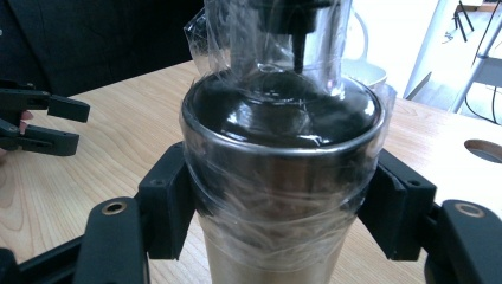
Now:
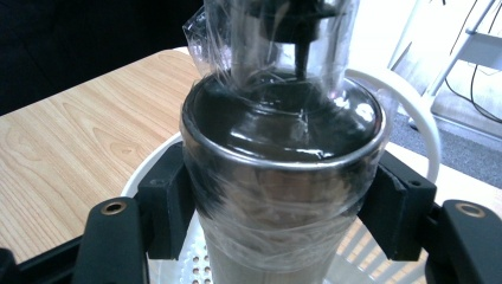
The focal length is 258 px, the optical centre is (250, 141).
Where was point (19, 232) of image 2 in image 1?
[159, 118]
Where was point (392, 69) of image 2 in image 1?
[410, 96]
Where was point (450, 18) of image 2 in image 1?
[471, 52]
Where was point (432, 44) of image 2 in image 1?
[453, 74]
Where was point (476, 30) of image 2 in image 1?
[487, 54]
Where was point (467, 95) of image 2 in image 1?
[489, 117]
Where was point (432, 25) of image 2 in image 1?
[453, 58]
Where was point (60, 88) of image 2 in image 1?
hidden
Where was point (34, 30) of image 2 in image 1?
[117, 55]
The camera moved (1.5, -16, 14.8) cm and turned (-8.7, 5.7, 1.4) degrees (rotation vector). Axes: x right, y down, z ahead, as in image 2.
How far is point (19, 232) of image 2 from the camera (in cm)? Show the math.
In image 1: (159, 118)
Lens distortion: small
Without the rotation = (159, 118) rotated by (8.7, -5.7, -1.4) degrees = (125, 79)
Parallax in y = 79 - 232 = -153 px
Pixels from centre = 79 - 141 = -62 px
Depth = (focal length * move down - pixels from centre * move ahead) / parallax = (258 * (-16) - (-62) * 14.8) / (-153) = (-4128 - (-917.6)) / (-153) = -3210.4 / (-153) = 21.0 cm
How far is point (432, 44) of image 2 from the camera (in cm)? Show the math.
In image 1: (453, 74)
Lens distortion: small
Without the rotation = (453, 74) rotated by (8.7, -5.7, -1.4) degrees = (421, 32)
Parallax in y = 32 - 44 = -12 px
Pixels from centre = 32 - 141 = -109 px
Depth = (focal length * move down - pixels from centre * move ahead) / parallax = (258 * (-16) - (-109) * 14.8) / (-12) = (-4128 - (-1613.2)) / (-12) = -2514.8 / (-12) = 209.6 cm
